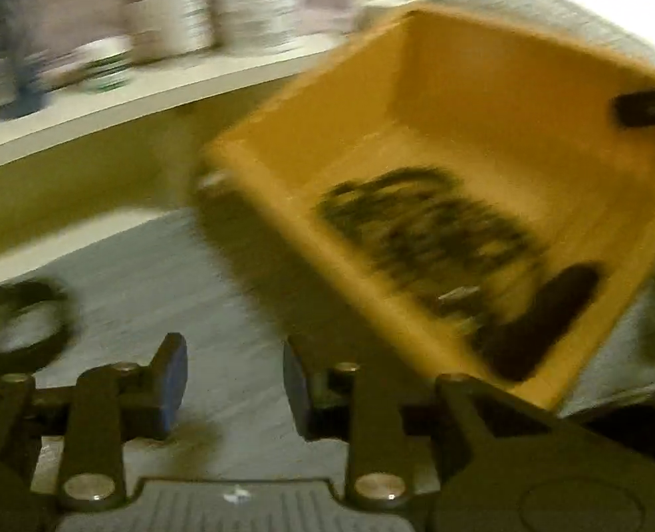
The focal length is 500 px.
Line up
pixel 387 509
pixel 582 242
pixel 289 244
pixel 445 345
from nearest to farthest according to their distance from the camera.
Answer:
pixel 387 509 < pixel 445 345 < pixel 582 242 < pixel 289 244

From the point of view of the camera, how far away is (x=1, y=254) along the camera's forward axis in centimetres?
31.5

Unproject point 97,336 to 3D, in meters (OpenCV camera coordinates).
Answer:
(-0.123, 0.040, 0.246)

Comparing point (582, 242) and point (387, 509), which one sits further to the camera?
point (582, 242)

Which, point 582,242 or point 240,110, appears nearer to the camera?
point 582,242

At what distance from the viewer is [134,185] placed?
15.41 inches

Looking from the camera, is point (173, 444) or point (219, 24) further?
point (219, 24)

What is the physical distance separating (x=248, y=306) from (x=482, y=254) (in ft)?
0.432

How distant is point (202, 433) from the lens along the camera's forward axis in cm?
20.4

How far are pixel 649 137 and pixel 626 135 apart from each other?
0.055 feet

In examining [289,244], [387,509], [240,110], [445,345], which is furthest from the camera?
[240,110]

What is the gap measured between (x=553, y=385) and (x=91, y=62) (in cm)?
32.2

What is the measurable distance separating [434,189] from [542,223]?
0.074 meters

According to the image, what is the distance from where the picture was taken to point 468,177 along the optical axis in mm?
313

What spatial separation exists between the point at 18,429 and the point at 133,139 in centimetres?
35.8

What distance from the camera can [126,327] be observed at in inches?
9.96

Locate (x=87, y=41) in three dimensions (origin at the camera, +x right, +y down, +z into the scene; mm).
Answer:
(-173, -166, 307)

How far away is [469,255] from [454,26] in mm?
180

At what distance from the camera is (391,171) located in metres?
0.340

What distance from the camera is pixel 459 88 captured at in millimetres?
357

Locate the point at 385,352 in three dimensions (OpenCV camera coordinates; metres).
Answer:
(0.030, 0.043, 0.244)

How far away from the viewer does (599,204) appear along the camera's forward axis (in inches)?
10.36

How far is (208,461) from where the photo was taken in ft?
0.632
